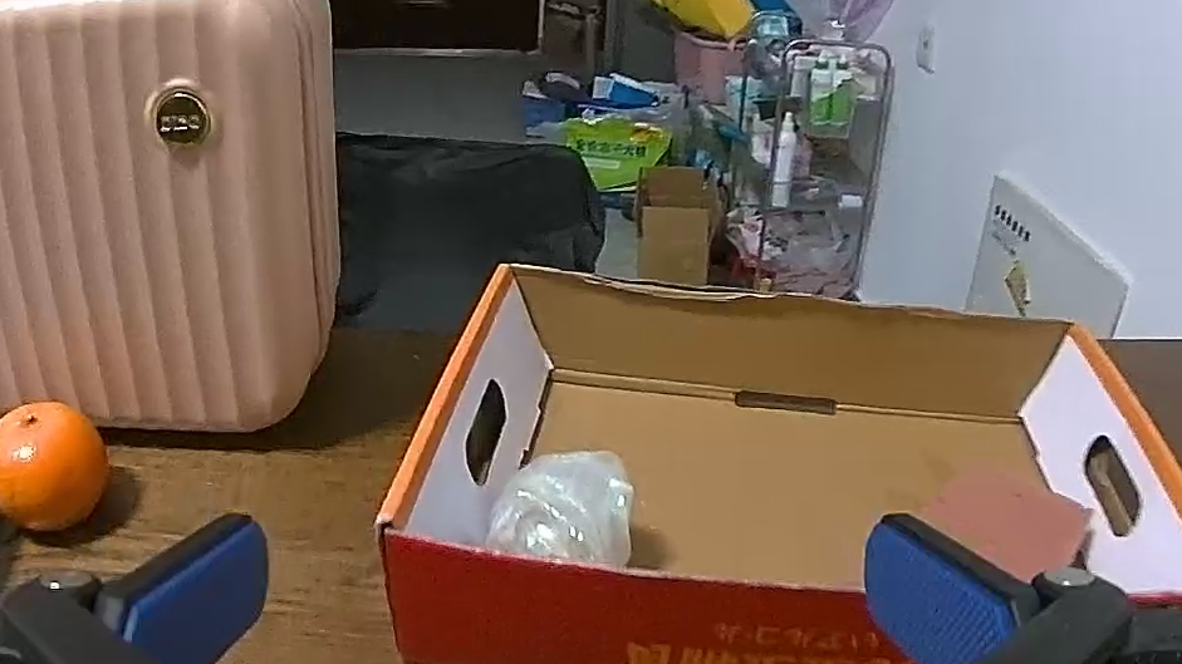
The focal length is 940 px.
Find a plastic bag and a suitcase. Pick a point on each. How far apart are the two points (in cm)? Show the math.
Plastic bag: at (563, 505), depth ~ 35.4 cm
Suitcase: at (54, 182), depth ~ 38.1 cm
Offset across the image ~ 26.7 cm
Depth offset = 38.1 - 35.4 = 2.7 cm
Total distance = sqrt(offset across the image**2 + depth offset**2) = sqrt(26.7**2 + 2.7**2) = 26.8 cm
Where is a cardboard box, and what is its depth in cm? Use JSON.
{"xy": [765, 426], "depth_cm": 50.1}
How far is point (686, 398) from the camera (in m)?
0.523
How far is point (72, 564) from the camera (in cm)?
36.9
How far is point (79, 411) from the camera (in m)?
0.435
